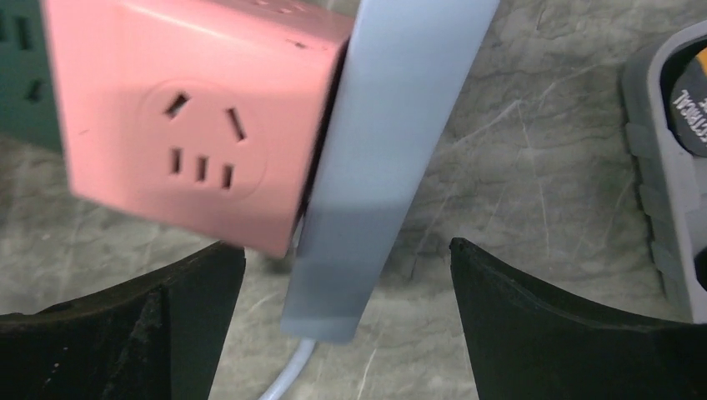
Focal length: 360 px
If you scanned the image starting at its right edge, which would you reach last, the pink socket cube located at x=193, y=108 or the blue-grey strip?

the pink socket cube

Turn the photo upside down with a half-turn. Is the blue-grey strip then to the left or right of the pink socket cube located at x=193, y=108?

left

